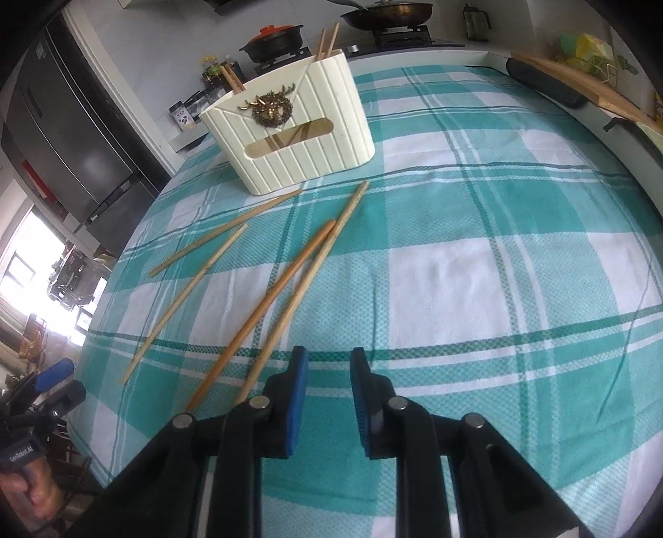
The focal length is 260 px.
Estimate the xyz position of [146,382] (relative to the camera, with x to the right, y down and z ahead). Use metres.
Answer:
(-0.180, 0.096, 0.194)

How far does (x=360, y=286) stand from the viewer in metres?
0.175

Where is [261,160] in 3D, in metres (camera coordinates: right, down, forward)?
(-0.071, -0.136, 0.245)

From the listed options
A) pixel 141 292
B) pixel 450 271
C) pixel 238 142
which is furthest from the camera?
pixel 141 292

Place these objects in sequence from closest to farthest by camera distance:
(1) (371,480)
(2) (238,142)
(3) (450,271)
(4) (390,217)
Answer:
(1) (371,480), (3) (450,271), (4) (390,217), (2) (238,142)

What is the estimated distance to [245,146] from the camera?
230 mm

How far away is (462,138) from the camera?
0.755 feet

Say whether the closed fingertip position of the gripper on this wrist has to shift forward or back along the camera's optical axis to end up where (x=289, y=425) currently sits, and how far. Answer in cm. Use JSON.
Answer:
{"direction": "back", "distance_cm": 5.7}

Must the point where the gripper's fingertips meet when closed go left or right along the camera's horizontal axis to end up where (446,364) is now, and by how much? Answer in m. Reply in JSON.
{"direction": "right", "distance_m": 0.066}

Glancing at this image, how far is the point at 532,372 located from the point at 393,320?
9.5 cm

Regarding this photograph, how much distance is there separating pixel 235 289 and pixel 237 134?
0.159m

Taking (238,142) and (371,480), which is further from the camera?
(238,142)

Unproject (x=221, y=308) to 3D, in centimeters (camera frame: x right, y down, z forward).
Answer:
(-9.2, 1.9, 20.9)

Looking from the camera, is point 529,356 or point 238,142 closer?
point 529,356

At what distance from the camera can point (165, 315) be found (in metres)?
0.227

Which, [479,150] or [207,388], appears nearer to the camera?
[207,388]

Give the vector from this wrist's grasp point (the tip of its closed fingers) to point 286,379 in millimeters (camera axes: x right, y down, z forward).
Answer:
(-17, 0, -34)

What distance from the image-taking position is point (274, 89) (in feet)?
0.579

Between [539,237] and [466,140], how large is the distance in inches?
6.13

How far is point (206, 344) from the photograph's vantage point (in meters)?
0.193

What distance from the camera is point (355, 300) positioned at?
16.9 centimetres

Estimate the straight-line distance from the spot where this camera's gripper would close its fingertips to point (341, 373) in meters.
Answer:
0.024

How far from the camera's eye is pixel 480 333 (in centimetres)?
12.9

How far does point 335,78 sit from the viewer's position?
6.76 inches

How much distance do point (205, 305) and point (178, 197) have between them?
327 millimetres

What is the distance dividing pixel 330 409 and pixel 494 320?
11.1 cm

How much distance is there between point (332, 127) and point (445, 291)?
0.607 feet
